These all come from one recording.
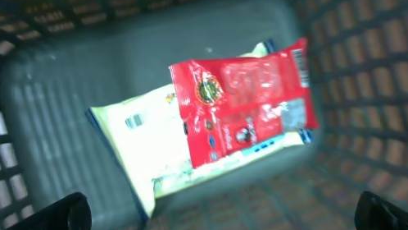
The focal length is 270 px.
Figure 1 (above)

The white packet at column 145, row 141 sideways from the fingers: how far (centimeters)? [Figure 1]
Left: 8.3 centimetres.

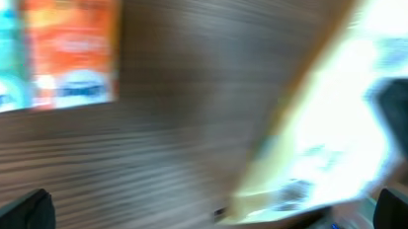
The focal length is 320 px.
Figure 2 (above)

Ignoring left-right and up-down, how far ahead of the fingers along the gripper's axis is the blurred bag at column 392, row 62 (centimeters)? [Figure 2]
8.7 centimetres.

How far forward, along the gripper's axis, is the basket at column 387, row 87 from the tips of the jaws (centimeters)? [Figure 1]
14.7 centimetres.

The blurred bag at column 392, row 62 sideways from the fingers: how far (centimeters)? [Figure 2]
Right: 9.4 centimetres.

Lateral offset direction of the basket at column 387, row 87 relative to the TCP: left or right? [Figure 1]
Right.

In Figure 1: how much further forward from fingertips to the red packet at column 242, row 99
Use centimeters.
19.3 centimetres.

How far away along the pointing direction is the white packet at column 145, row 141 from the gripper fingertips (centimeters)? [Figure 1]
17.0 centimetres.

